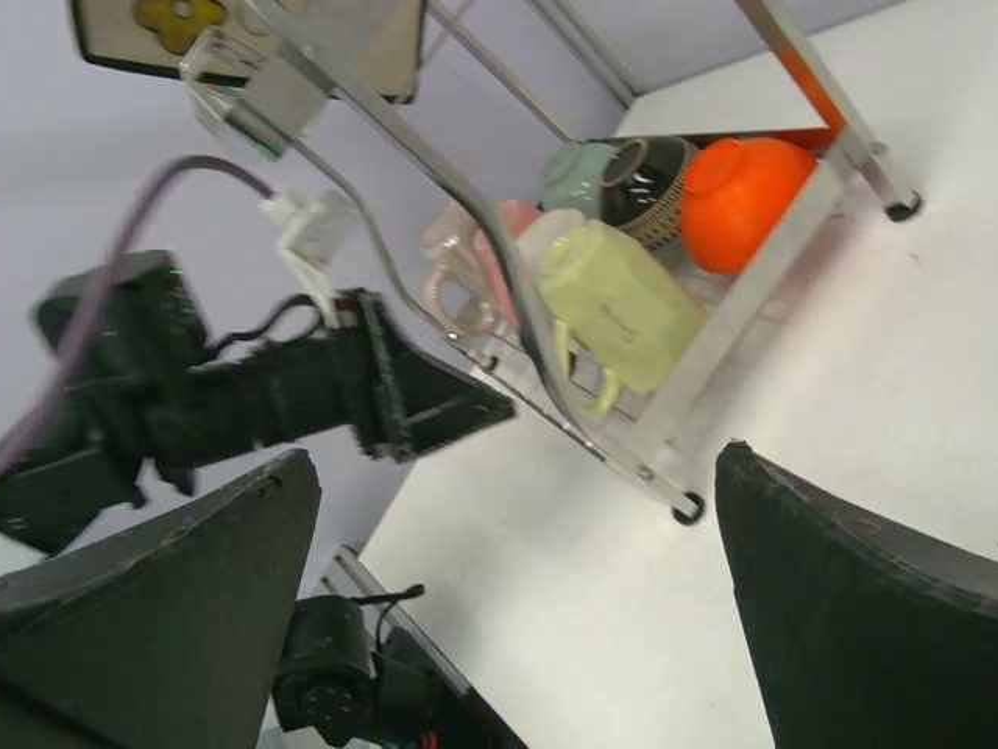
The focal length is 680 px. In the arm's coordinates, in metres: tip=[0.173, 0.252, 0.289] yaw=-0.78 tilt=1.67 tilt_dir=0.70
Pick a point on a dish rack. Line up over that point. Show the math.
Dish rack: at (627, 437)
Spot straight below the gripper: below the picture
Error right in the picture ~ -0.097 m
Error up in the picture ~ 0.199 m
Picture right, in the arm's axes = (cos(yaw), sin(yaw)) = (cos(-0.78), sin(-0.78)) = (0.711, -0.703)
Picture up, in the arm's axes = (-sin(yaw), cos(yaw)) = (0.703, 0.711)
Move = error right * picture right + error up * picture up = -0.097 * (0.711, -0.703) + 0.199 * (0.703, 0.711) = (0.071, 0.210) m
New position = tip + move = (0.173, 0.252) + (0.071, 0.210) = (0.244, 0.462) m
Distance to move = sqrt(0.071**2 + 0.210**2) = 0.222 m
Lined up to begin with (within 0.02 m)? 0.222 >= 0.02, so no
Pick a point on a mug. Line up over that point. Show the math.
Mug: at (618, 300)
Spot straight below the gripper: below the picture
Error right in the picture ~ -0.055 m
Error up in the picture ~ 0.259 m
Picture right, in the arm's axes = (cos(yaw), sin(yaw)) = (cos(-0.78), sin(-0.78)) = (0.711, -0.703)
Picture up, in the arm's axes = (-sin(yaw), cos(yaw)) = (0.703, 0.711)
Move = error right * picture right + error up * picture up = -0.055 * (0.711, -0.703) + 0.259 * (0.703, 0.711) = (0.143, 0.223) m
New position = tip + move = (0.173, 0.252) + (0.143, 0.223) = (0.316, 0.475) m
Distance to move = sqrt(0.143**2 + 0.223**2) = 0.265 m
Lined up to begin with (within 0.02 m)? 0.265 >= 0.02, so no
